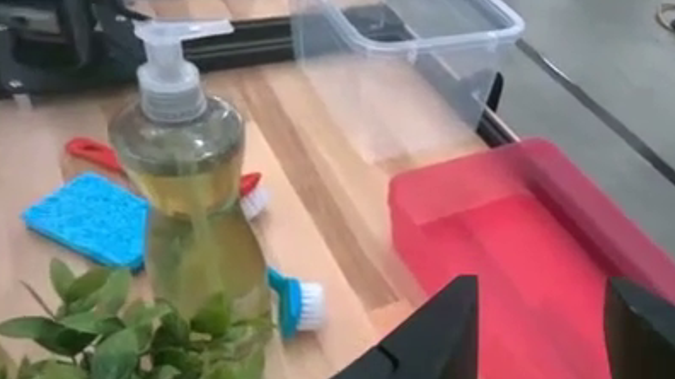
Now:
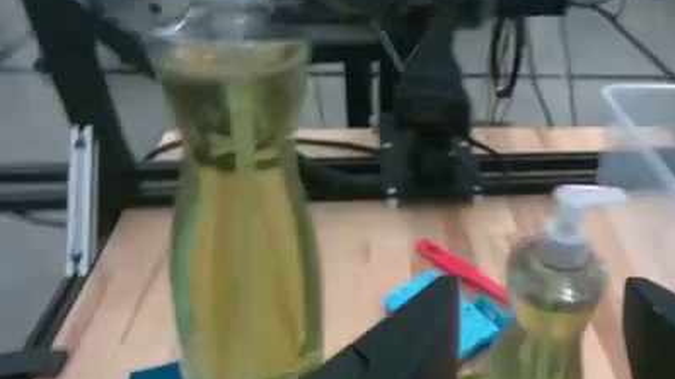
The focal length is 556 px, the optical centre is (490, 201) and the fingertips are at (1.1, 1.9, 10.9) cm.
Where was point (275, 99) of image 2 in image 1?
out of view
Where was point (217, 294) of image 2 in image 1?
out of view
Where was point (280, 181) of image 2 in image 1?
out of view
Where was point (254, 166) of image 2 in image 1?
out of view
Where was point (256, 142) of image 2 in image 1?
out of view
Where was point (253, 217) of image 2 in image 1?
out of view
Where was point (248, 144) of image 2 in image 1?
out of view
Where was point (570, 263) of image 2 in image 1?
[186, 115]
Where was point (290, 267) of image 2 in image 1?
out of view
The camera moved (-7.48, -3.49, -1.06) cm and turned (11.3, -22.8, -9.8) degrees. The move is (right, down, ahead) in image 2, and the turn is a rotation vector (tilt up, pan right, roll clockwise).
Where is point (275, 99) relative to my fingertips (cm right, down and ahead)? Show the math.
Match in image 1: out of view, so can't triangulate
Depth: about 24.1 cm
Right of the camera = (x - centre x) * depth / focal length = (275 - 490) * 24.1 / 556 = -9.3 cm
Down from the camera = (y - centre y) * depth / focal length = (99 - 201) * 24.1 / 556 = -4.4 cm
From the fingertips = (right, down, depth) - fingertips = (-9.3, -4.4, 24.1) - (1.1, 1.9, 10.9) = (-10.4, -6.3, 13.2) cm
Would closing now pinch that exact spot? no
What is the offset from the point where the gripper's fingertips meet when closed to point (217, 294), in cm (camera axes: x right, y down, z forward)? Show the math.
Match in image 1: out of view, so can't triangulate
Depth: about 27.2 cm
Right of the camera = (x - centre x) * depth / focal length = (217 - 490) * 27.2 / 556 = -13.4 cm
Down from the camera = (y - centre y) * depth / focal length = (294 - 201) * 27.2 / 556 = 4.5 cm
From the fingertips = (right, down, depth) - fingertips = (-13.4, 4.5, 27.2) - (1.1, 1.9, 10.9) = (-14.5, 2.6, 16.3) cm
Would closing now pinch that exact spot? no
